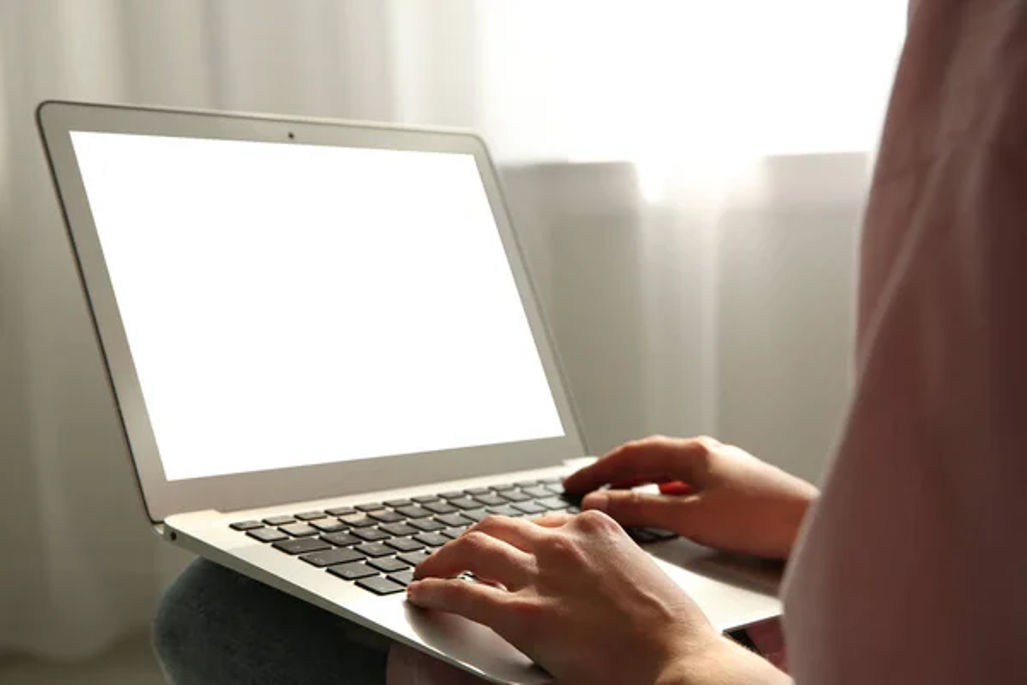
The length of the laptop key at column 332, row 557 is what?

27 mm.

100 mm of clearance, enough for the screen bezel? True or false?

False.

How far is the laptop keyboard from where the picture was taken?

798 mm.

